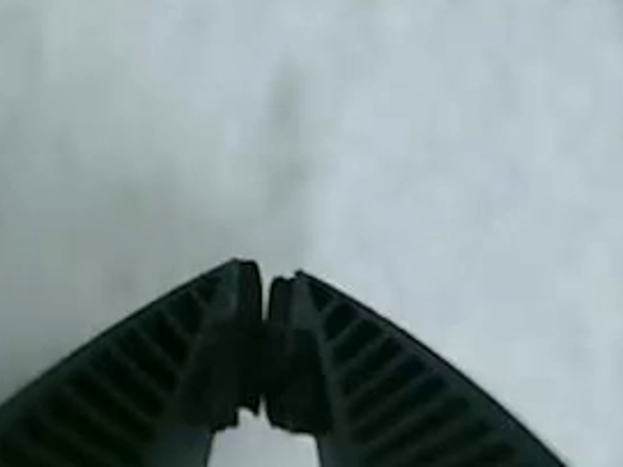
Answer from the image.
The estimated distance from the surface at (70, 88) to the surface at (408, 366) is 7.2 cm.
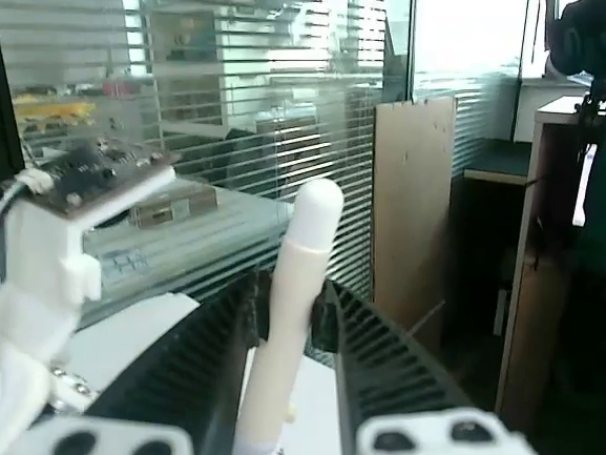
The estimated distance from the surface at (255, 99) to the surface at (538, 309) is 86.5 cm.
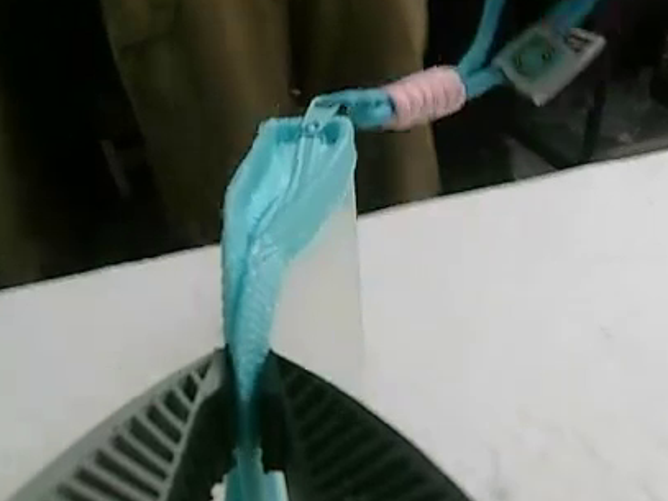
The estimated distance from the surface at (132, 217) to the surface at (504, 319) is 181.1 cm.
